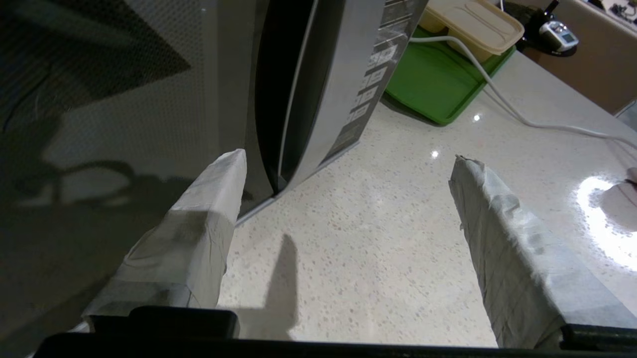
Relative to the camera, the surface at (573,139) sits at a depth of 53.4 cm.
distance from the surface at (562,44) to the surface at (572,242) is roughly 135.5 cm
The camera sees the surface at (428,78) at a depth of 52.7 cm.
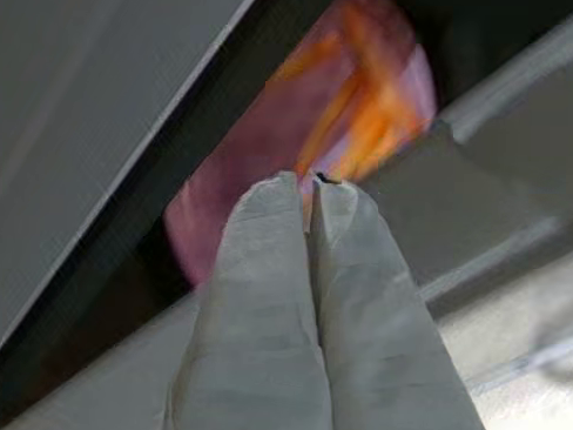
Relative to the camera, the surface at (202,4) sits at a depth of 18.6 cm.
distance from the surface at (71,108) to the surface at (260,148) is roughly 24.2 cm
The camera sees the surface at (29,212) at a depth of 24.0 cm.
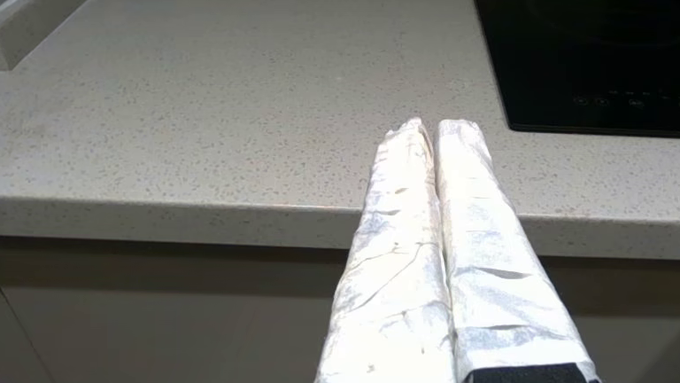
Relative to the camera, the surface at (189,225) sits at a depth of 42.8 cm.
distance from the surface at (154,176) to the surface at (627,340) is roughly 44.5 cm
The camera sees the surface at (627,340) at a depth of 52.8 cm.
